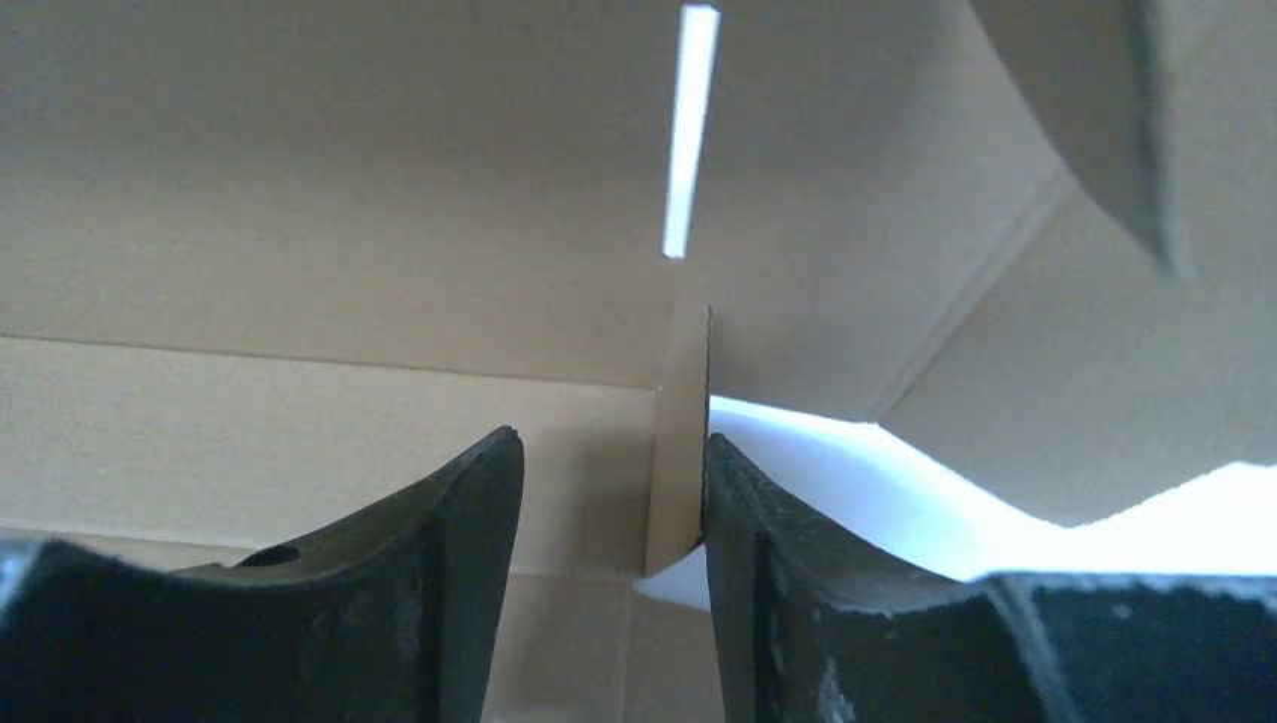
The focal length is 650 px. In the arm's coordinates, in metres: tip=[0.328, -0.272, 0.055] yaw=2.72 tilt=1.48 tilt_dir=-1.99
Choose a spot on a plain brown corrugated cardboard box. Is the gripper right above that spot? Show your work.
Plain brown corrugated cardboard box: at (335, 270)
Spot straight below the gripper: (605, 500)
Offset right in the image ≈ -0.067 m
Offset up in the image ≈ 0.034 m
Image right, in the arm's axes = (cos(yaw), sin(yaw)) = (cos(2.72), sin(2.72)) = (-0.912, 0.409)
Image up, in the arm's axes = (-sin(yaw), cos(yaw)) = (-0.409, -0.912)
Move = offset right · image right + offset up · image up = -0.067 · (-0.912, 0.409) + 0.034 · (-0.409, -0.912) = (0.047, -0.058) m
Target = tip + move = (0.328, -0.272) + (0.047, -0.058) = (0.375, -0.330) m
Length of the move = √(0.047² + (-0.058)²) = 0.075 m
Lined up (within 0.02 m)? 0.075 ≥ 0.02, so no
